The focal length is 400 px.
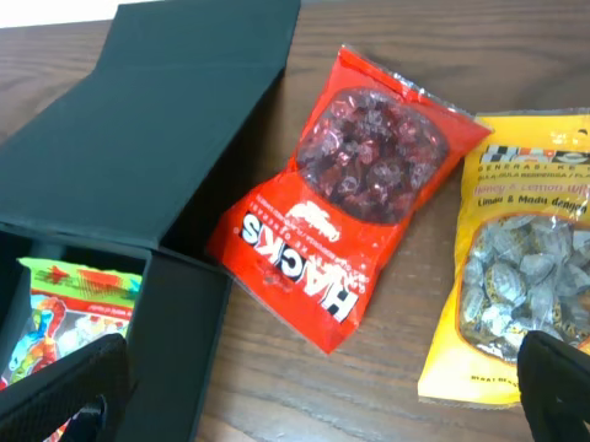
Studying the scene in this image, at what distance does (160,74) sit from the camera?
35.2 centimetres

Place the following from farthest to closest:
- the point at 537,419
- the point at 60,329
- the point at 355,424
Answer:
the point at 60,329
the point at 355,424
the point at 537,419

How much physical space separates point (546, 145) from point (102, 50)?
393 mm

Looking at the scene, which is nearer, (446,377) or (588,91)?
(446,377)

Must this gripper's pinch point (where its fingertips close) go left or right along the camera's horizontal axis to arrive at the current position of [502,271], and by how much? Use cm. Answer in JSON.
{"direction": "right", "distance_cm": 9.9}

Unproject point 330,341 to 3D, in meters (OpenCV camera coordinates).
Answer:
(0.020, 0.068, 0.223)

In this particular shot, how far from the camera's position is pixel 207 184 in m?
0.308

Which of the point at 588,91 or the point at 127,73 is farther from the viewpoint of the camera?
the point at 127,73

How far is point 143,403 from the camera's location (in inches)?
8.40

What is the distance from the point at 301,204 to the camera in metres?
0.235

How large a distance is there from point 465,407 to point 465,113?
0.553 feet

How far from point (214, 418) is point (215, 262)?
99mm

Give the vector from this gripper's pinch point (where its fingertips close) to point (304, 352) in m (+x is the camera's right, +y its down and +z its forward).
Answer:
(0.001, 0.047, 0.151)

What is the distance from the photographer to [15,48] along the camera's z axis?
1.474 feet

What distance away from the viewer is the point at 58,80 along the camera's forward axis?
40.8 cm

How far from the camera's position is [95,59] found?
15.62 inches

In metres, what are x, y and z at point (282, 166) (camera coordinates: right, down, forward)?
(-0.009, -0.039, 0.288)

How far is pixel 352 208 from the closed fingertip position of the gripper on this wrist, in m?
0.141

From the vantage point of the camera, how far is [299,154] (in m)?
0.243

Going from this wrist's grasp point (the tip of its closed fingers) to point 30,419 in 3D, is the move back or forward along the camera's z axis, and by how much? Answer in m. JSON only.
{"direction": "back", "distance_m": 0.026}

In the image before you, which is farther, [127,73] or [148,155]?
[127,73]

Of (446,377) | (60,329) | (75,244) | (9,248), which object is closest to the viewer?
(446,377)

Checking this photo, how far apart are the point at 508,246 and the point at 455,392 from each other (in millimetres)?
77

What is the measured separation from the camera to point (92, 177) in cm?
26.0

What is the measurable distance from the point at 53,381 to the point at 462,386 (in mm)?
177

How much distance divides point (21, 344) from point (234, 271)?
6.75 inches

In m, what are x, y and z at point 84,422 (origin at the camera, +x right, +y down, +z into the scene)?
(-0.045, 0.043, 0.087)
